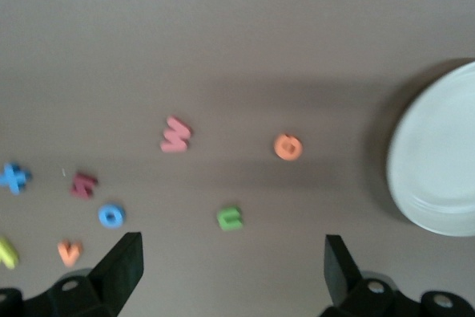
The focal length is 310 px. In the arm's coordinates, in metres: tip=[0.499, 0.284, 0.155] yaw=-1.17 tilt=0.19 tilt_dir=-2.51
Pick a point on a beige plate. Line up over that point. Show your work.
Beige plate: at (459, 152)
Spot straight below the gripper: (237, 139)
Gap right in the picture ≈ 0.239 m
Gap up in the picture ≈ -0.020 m
Picture right, in the arm's axes = (cos(yaw), sin(yaw)) = (cos(-1.17), sin(-1.17)) = (0.390, -0.921)
Picture up, in the arm's axes = (-sin(yaw), cos(yaw)) = (0.921, 0.390)
Move = gap right × picture right + gap up × picture up = 0.239 × (0.390, -0.921) + (-0.020) × (0.921, 0.390) = (0.075, -0.228) m
Goal = tip + move = (0.499, 0.284) + (0.075, -0.228) = (0.574, 0.056) m
Length of the move = √(0.075² + (-0.228)²) = 0.240 m
Lined up before the move (within 0.02 m)? 0.240 ≥ 0.02, so no
